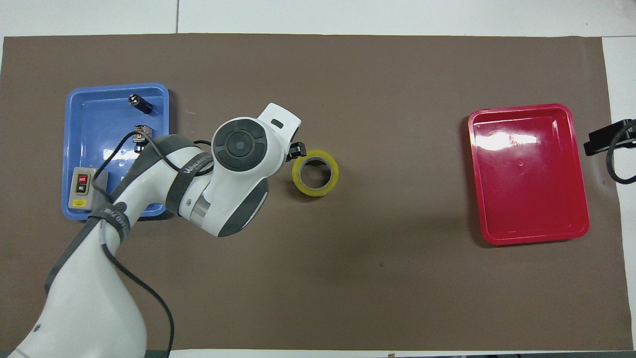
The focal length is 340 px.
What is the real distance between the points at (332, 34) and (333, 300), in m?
0.68
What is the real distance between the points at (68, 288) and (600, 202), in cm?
108.0
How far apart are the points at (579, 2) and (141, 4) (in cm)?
117.7
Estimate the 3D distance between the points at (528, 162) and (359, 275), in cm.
50.9
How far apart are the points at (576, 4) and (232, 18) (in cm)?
92.3
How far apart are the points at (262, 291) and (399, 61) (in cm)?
67.9
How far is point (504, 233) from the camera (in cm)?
83.8
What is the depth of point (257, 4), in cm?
91.4
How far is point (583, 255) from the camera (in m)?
0.84
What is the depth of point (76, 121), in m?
0.85
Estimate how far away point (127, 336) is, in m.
0.35
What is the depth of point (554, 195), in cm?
84.5
